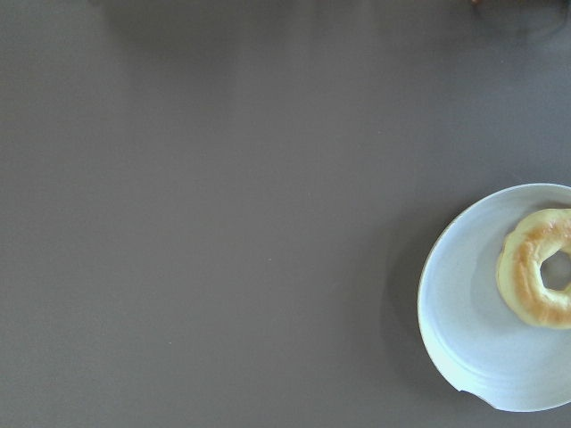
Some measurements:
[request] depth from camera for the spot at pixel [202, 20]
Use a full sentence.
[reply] From the viewpoint of this photo, the spot at pixel [202, 20] is 33.6 cm away.
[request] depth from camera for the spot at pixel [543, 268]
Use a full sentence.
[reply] From the viewpoint of this photo, the spot at pixel [543, 268] is 35.9 cm away.
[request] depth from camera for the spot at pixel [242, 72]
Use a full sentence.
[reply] From the viewpoint of this photo, the spot at pixel [242, 72] is 34.1 cm away.
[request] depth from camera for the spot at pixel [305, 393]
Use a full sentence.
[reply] From the viewpoint of this photo, the spot at pixel [305, 393] is 36.8 cm away.
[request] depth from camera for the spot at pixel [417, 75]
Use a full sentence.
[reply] From the viewpoint of this photo, the spot at pixel [417, 75] is 34.8 cm away.
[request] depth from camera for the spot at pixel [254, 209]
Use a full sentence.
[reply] From the viewpoint of this photo, the spot at pixel [254, 209] is 35.2 cm away.
